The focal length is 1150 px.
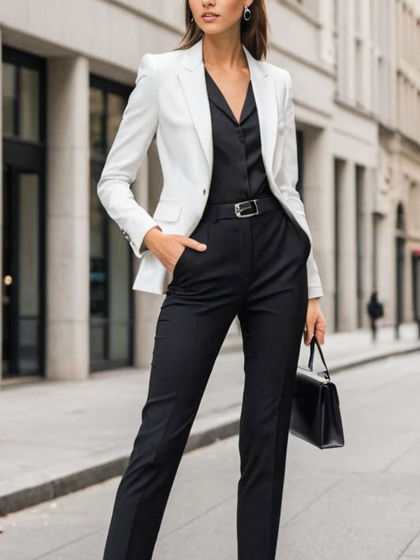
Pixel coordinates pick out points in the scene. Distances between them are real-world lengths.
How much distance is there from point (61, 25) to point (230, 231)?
12.8m

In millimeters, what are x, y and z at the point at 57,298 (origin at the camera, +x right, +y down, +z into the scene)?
(-2105, 259, 15842)

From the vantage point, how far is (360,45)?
3699cm

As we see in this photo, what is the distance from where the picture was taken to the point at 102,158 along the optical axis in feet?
56.9

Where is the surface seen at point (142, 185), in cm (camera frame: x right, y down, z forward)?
(-104, -145, 1768)

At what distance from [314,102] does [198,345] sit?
2492cm

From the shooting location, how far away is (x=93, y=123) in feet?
57.0

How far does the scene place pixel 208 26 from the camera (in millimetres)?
3380

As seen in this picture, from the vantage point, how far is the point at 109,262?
58.2 ft

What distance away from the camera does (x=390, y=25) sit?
42.4 m

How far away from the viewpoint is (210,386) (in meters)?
14.8

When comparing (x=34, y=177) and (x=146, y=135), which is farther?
(x=34, y=177)

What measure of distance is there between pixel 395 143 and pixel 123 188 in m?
40.9

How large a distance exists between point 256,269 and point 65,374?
12.7 metres

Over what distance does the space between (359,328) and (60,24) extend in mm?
21771

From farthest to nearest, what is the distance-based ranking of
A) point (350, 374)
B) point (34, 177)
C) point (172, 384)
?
1. point (350, 374)
2. point (34, 177)
3. point (172, 384)

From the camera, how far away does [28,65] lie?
1573 cm

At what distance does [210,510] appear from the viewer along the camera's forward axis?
22.1 ft

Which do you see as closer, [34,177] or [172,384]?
[172,384]

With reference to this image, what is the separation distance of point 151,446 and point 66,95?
13.2 metres

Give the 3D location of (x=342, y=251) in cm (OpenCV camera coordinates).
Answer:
(377, -81, 3292)

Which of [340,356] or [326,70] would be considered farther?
[326,70]

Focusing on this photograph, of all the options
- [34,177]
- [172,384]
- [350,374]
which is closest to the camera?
[172,384]
